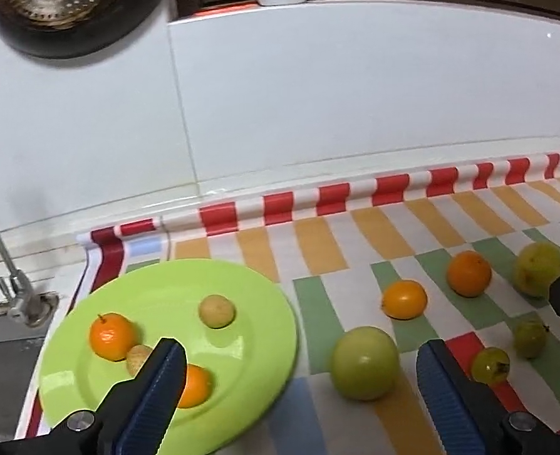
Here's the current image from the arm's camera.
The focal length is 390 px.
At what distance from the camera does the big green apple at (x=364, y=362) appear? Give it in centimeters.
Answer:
That's 22.7 cm.
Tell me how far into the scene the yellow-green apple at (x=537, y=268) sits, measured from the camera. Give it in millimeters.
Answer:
It's about 275 mm away.
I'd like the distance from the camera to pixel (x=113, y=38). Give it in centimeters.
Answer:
It's about 33.7 cm away.
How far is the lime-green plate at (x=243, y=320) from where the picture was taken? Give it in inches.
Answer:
About 12.4 in from the camera.
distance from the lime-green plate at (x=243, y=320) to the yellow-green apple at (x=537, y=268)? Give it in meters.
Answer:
My estimate is 0.257 m.
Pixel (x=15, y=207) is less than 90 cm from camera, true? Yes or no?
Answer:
Yes
